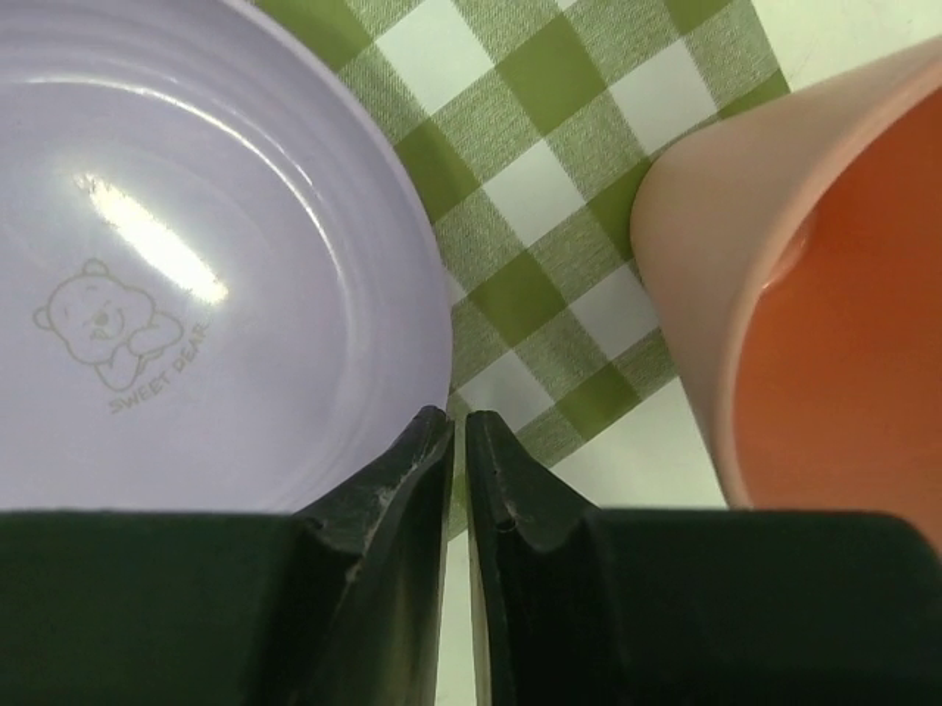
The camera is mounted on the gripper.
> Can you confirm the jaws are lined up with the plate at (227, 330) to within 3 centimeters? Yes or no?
No
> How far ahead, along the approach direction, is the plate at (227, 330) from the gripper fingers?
3.5 centimeters
